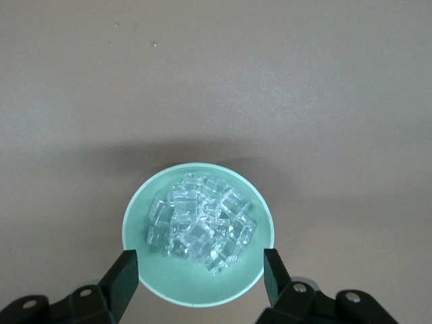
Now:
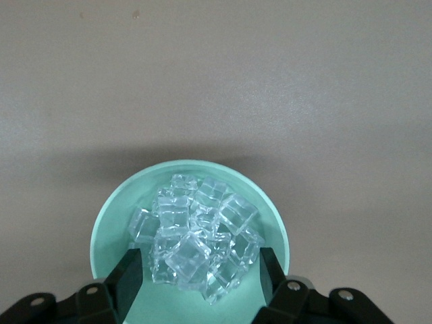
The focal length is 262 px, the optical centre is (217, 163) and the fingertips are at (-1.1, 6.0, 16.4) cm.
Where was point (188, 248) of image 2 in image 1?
[197, 230]
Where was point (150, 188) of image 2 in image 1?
[166, 184]
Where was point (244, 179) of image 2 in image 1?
[240, 178]
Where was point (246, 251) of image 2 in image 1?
[242, 233]
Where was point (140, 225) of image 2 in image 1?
[158, 212]
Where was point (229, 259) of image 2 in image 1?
[228, 240]
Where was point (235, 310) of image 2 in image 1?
[233, 279]
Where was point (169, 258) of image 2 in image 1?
[182, 237]
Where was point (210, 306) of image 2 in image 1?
[213, 277]
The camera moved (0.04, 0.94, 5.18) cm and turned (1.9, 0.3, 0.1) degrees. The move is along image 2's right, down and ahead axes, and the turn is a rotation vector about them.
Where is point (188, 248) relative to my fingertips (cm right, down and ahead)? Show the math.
Match in image 1: (197, 230)
Lens distortion: small
Without the rotation = (197, 230) rotated by (-1.9, -0.3, -0.1) degrees = (196, 239)
Disparity in y = 239 - 248 = -9 px, too small to triangulate
Depth ≈ 20.5 cm
Right of the camera = (x - centre x) × depth / focal length = (188 - 217) × 20.5 / 262 = -2.3 cm
Down from the camera = (y - centre y) × depth / focal length = (248 - 163) × 20.5 / 262 = 6.7 cm
From the fingertips = (right, down, depth) - fingertips = (-2.3, 6.7, 20.5) - (-1.1, 6.0, 16.4) = (-1.2, 0.7, 4.1) cm
If I closed now, would that point be between the fingertips? no
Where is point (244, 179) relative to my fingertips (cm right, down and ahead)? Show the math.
Match in image 1: (240, 178)
Lens distortion: small
Without the rotation = (240, 178) rotated by (-1.9, -0.3, -0.1) degrees = (239, 187)
Disparity in y = 187 - 179 = 8 px, too small to triangulate
Depth ≈ 16.9 cm
Right of the camera = (x - centre x) × depth / focal length = (244 - 217) × 16.9 / 262 = 1.7 cm
Down from the camera = (y - centre y) × depth / focal length = (179 - 163) × 16.9 / 262 = 1.0 cm
From the fingertips = (right, down, depth) - fingertips = (1.7, 1.0, 16.9) - (-1.1, 6.0, 16.4) = (2.8, -5.0, 0.5) cm
If I closed now, would that point be between the fingertips? no
